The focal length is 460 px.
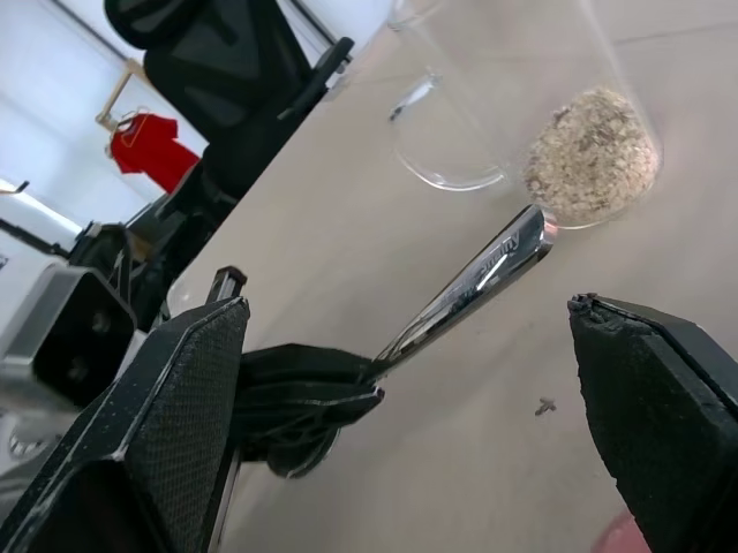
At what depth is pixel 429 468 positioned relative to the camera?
0.183 metres

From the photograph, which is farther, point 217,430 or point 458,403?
point 458,403

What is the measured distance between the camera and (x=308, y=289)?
35.2 cm

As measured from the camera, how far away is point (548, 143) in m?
0.215

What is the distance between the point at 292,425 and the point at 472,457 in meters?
0.071

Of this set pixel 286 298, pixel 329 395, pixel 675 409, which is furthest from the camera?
pixel 286 298

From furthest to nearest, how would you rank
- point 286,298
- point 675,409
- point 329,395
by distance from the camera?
point 286,298
point 329,395
point 675,409

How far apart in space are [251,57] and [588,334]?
1.151 meters

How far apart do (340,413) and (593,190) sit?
0.143m

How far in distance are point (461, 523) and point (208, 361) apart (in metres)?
0.129

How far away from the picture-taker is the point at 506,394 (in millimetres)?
178

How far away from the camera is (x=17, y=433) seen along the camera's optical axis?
14.7 cm

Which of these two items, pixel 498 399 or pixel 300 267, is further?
pixel 300 267

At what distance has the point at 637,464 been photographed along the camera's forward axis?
0.237 ft

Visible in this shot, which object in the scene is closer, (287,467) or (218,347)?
(218,347)

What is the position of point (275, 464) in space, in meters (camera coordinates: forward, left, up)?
(0.181, 0.035, -0.076)

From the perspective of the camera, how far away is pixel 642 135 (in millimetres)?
189

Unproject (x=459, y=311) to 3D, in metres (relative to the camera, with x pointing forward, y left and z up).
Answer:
(0.137, -0.029, -0.011)

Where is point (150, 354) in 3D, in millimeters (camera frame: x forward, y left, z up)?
(69, 33, -12)

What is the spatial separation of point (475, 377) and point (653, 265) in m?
0.081

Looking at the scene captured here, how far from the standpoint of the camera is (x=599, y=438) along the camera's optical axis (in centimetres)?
8.5

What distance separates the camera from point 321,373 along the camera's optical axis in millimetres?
150

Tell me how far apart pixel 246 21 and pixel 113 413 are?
3.753ft
